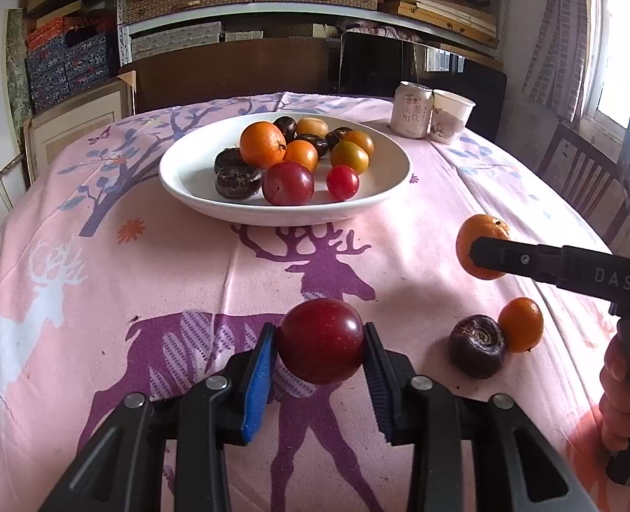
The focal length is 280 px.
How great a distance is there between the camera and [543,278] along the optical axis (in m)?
0.111

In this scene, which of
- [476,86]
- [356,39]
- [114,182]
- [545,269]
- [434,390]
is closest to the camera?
[434,390]

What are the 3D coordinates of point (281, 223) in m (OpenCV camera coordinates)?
(-0.023, -0.022, 0.190)

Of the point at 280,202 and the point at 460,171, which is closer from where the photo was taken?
the point at 280,202

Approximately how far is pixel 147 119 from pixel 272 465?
1.912 ft

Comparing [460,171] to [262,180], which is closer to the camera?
[262,180]

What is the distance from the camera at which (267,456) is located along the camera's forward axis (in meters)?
0.105

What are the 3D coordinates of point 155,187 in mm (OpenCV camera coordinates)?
(-173, -75, 261)

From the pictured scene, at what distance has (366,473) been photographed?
0.327 feet

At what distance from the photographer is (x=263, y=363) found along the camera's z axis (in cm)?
9.4

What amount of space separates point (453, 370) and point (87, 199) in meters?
0.395

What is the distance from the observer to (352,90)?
100.4cm

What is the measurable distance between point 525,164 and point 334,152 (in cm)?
150.5

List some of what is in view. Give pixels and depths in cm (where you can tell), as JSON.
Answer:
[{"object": "paper cup", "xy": [450, 114], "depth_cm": 36.4}, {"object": "white plate", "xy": [177, 176]}, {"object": "dark red plum", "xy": [320, 347], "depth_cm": 10.5}, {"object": "small orange", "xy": [521, 323], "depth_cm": 13.2}, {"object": "drink can", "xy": [409, 109], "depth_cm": 37.6}, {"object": "dark purple fruit", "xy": [477, 345], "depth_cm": 13.1}]

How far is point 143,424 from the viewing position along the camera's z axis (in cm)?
5.5

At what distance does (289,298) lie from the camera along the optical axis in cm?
17.4

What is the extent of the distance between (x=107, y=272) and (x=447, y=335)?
25.3 cm

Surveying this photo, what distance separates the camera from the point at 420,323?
0.540ft
